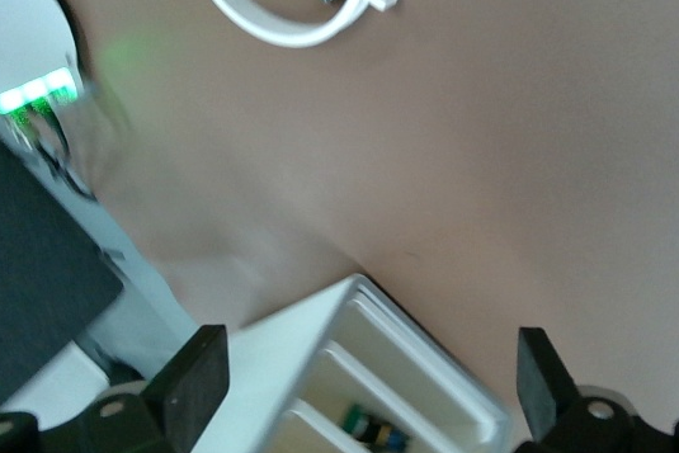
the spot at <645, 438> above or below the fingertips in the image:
below
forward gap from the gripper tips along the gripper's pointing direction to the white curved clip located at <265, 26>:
10 in
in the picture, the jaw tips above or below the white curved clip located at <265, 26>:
below
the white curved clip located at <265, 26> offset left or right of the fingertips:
4 in left
